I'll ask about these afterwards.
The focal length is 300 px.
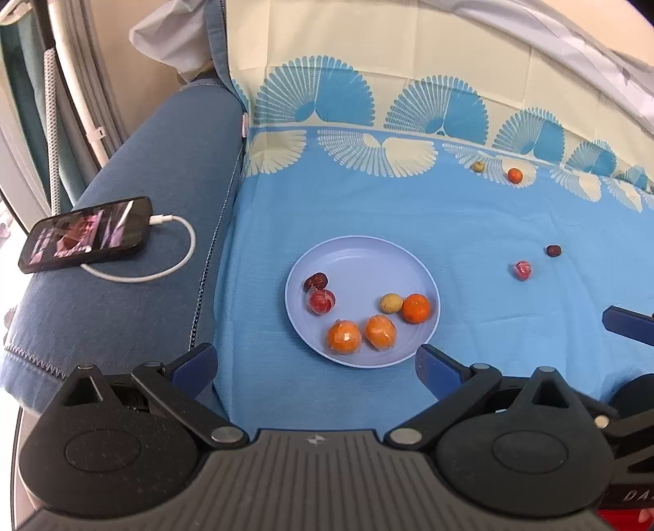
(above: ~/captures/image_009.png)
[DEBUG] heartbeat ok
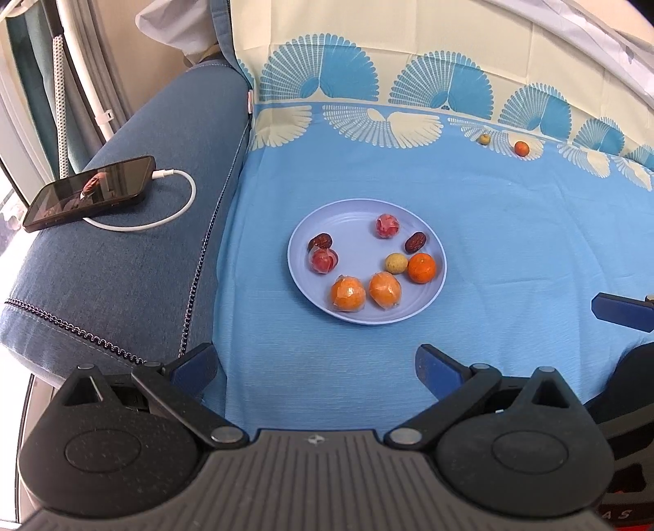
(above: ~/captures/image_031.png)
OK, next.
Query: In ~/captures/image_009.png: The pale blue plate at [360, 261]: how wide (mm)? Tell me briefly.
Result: 200 mm, roughly.
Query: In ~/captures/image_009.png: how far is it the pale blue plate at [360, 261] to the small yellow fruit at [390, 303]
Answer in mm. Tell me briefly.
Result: Best guess: 85 mm.
